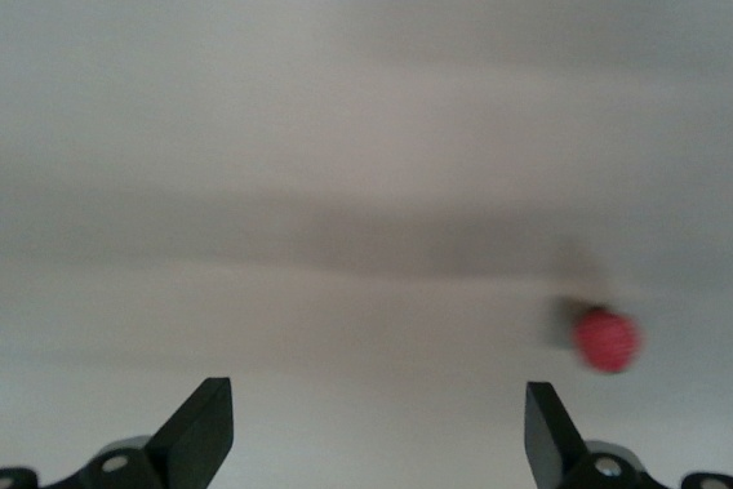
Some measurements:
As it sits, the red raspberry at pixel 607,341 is 1.2 inches tall.
